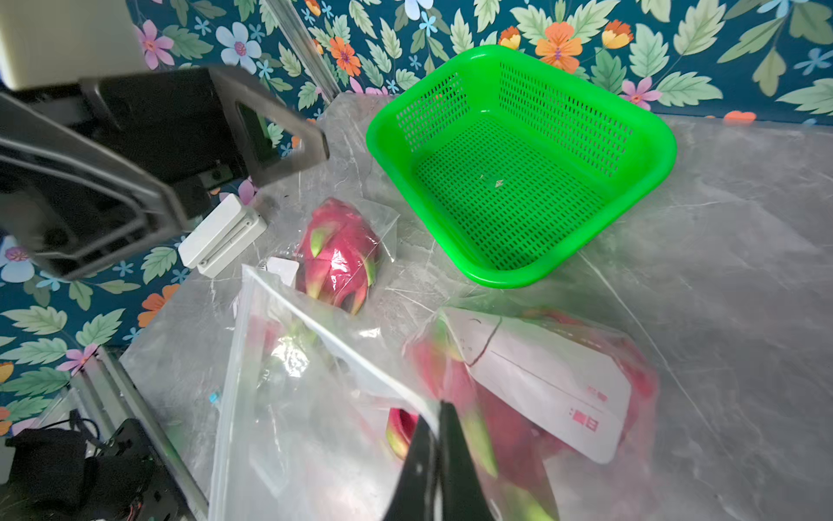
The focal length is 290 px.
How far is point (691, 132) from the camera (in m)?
0.403
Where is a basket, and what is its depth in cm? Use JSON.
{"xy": [519, 156], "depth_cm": 47.0}
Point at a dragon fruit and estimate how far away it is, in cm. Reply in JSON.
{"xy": [339, 252], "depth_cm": 36.2}
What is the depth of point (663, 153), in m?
0.296
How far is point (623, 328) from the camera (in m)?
0.317
